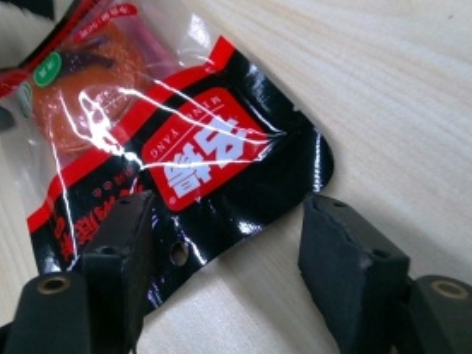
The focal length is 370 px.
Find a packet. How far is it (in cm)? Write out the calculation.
Location: (149, 112)
Endpoints: (32, 238), (241, 54)
Size in pixels = sqrt((241 - 32)^2 + (238 - 54)^2) = 278 px
Physical size: about 11.7 cm
Depth = focal length * physical size / size in pixels = 370 * 11.7 / 278 = 15.6 cm
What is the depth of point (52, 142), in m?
0.160
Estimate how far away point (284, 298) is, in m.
0.114
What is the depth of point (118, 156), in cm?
14.6
